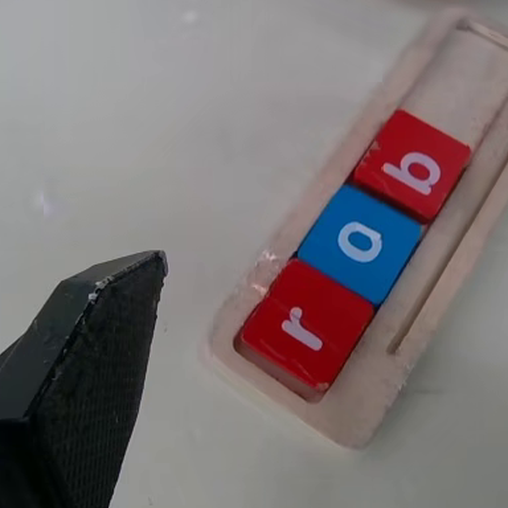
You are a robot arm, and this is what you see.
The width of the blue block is 31 mm.
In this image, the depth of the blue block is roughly 167 mm.
